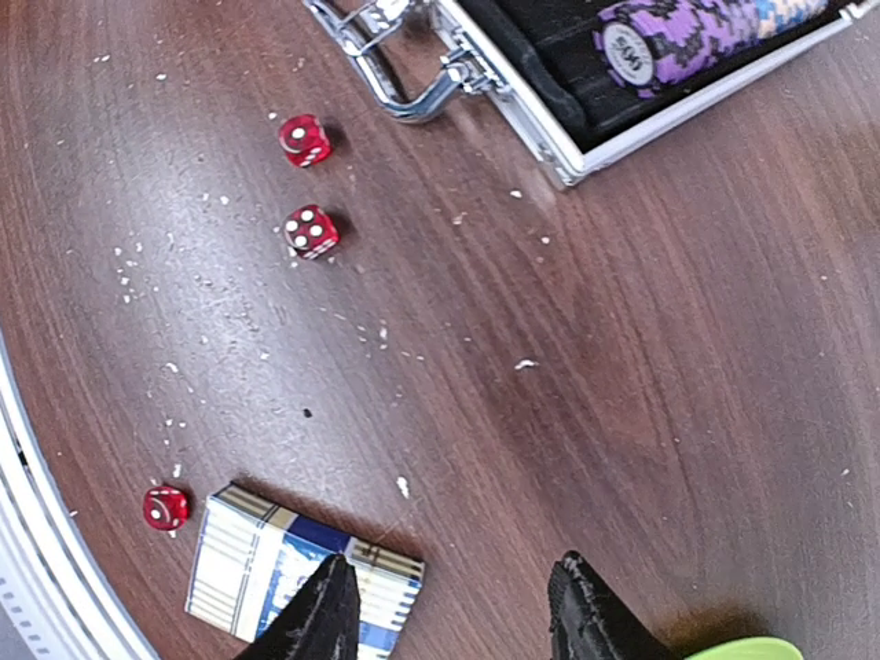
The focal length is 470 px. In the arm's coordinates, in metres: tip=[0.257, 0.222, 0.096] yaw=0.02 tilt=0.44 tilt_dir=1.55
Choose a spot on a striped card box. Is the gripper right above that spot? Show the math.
Striped card box: at (257, 550)
Where the gripper would land: (450, 471)
Offset right in the picture ≈ -0.077 m
Offset up in the picture ≈ -0.029 m
Picture right, in the arm's axes = (cos(yaw), sin(yaw)) = (cos(0.02), sin(0.02)) = (1.000, 0.020)
Picture up, in the arm's axes = (-sin(yaw), cos(yaw)) = (-0.020, 1.000)
Move = offset right · picture right + offset up · picture up = -0.077 · (1.000, 0.020) + (-0.029) · (-0.020, 1.000) = (-0.076, -0.031) m
Goal = tip + move = (0.257, 0.222) + (-0.076, -0.031) = (0.181, 0.191) m
Distance to move = √((-0.076)² + (-0.031)²) = 0.082 m
Lined up (within 0.02 m)? 0.082 ≥ 0.02, so no
